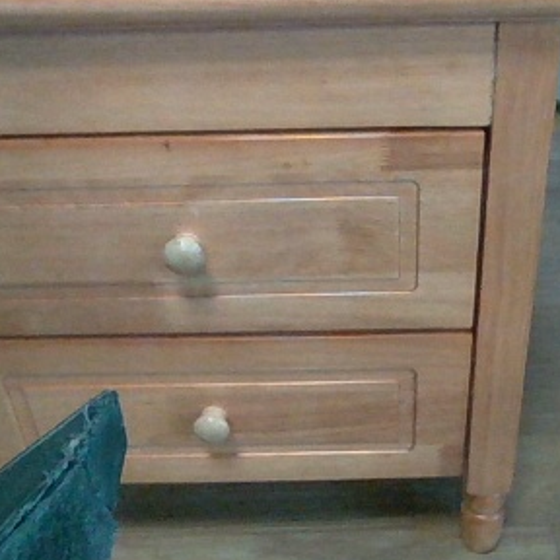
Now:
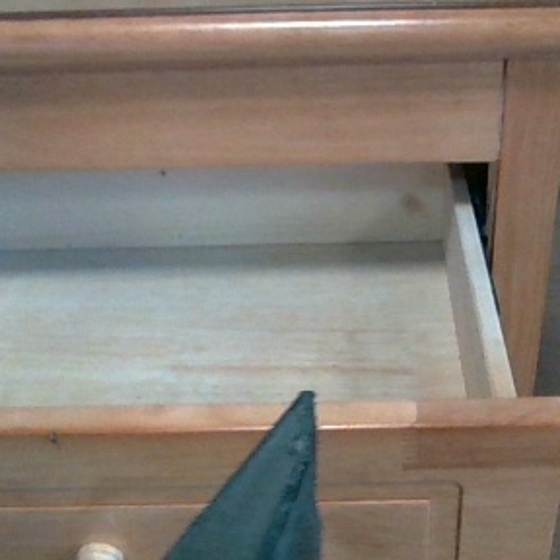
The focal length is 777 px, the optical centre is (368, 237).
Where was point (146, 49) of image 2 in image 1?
[147, 10]
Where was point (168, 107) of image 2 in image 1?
[168, 70]
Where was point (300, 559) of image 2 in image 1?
on the gripper
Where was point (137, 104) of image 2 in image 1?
[137, 66]
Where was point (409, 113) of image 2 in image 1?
[403, 77]
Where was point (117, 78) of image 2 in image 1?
[118, 41]
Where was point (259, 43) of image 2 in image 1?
[258, 4]
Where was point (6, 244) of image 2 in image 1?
hidden
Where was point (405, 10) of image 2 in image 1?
out of view
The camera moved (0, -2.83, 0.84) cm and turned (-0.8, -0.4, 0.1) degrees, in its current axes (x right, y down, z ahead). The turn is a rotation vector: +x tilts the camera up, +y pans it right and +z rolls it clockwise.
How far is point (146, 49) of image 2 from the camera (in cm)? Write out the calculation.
Same point in image 1: (147, 10)
Lens distortion: small
Corrected for the turn = (147, 10) rotated by (0.8, 0.4, -0.1) degrees = (152, -1)
Parallax in y = -1 - 49 = -50 px
Pixels from centre = -1 - 237 = -238 px
Depth = (focal length · move down - pixels from centre · move ahead) / parallax = (777 · (-2.83) - (-238) · 0.84) / (-50) = (-2198.91 - (-199.92)) / (-50) = -1998.99 / (-50) = 40.0 cm
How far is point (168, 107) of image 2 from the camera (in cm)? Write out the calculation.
Same point in image 1: (168, 70)
Lens distortion: small
Corrected for the turn = (168, 70) rotated by (0.8, 0.4, -0.1) degrees = (173, 59)
Parallax in y = 59 - 107 = -48 px
Pixels from centre = 59 - 237 = -178 px
Depth = (focal length · move down - pixels from centre · move ahead) / parallax = (777 · (-2.83) - (-178) · 0.84) / (-48) = (-2198.91 - (-149.52)) / (-48) = -2049.39 / (-48) = 42.7 cm
